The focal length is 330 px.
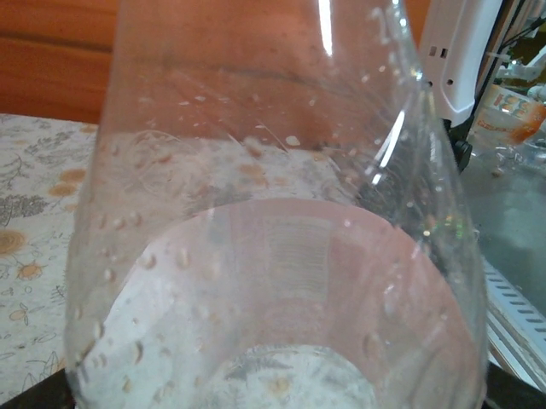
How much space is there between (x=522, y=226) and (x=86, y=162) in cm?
64.8

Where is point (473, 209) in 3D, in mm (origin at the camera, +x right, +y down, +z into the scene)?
(317, 9, 525)

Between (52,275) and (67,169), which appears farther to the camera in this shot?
(67,169)

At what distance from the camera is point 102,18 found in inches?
21.98

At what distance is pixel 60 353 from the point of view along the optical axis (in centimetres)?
21.9

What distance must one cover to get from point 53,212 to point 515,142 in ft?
2.833

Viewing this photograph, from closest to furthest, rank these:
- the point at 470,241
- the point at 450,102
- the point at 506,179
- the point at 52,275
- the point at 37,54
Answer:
1. the point at 52,275
2. the point at 450,102
3. the point at 470,241
4. the point at 37,54
5. the point at 506,179

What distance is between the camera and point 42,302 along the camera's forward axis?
9.91 inches

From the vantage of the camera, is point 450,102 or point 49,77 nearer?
point 450,102

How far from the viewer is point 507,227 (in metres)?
0.487

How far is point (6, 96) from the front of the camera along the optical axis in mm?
604

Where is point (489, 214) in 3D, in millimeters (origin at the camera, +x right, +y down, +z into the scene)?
(339, 17, 519)

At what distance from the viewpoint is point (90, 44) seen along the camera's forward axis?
57.5cm

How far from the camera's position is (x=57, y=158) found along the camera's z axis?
458 millimetres

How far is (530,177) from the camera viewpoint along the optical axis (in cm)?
71.3

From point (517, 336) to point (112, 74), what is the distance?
0.689m

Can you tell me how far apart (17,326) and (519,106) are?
0.876 m

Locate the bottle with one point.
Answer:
(273, 256)
